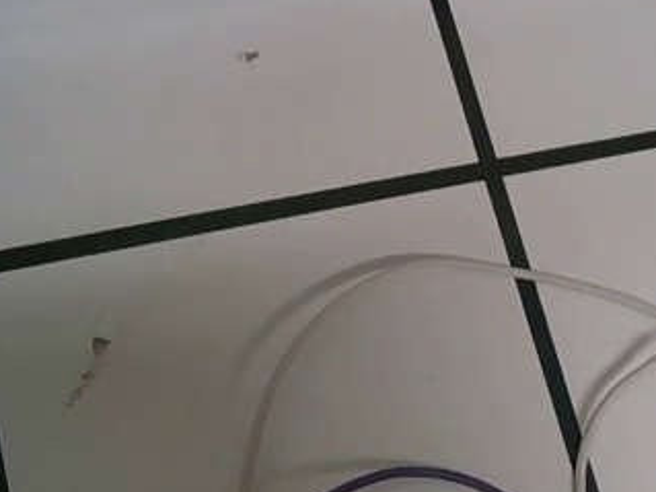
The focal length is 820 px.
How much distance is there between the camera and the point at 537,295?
15.7 centimetres

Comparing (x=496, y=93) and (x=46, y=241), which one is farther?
(x=496, y=93)

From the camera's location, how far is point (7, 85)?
156mm

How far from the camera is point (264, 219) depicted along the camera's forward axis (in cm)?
15.4

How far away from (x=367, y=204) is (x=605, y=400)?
0.196 feet

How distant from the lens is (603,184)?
0.166 m

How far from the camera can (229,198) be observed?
0.155 meters

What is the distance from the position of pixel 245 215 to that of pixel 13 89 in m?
0.047

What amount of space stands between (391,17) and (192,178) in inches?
2.11

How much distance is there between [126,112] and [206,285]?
0.036 metres

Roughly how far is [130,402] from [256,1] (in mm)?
82

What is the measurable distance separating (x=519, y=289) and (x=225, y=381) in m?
0.059

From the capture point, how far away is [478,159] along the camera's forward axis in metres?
0.164

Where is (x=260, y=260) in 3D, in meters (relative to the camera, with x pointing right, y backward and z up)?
(-0.012, -0.152, -0.003)

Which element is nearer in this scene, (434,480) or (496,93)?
(434,480)

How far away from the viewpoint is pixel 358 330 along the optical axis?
150 millimetres

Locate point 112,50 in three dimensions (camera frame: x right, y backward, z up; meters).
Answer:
(-0.040, -0.160, 0.036)

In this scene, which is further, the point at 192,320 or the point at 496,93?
the point at 496,93

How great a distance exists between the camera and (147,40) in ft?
0.531

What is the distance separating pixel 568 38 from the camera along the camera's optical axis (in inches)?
6.89

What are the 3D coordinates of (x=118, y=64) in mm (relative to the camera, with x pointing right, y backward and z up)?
(-39, -160, 33)
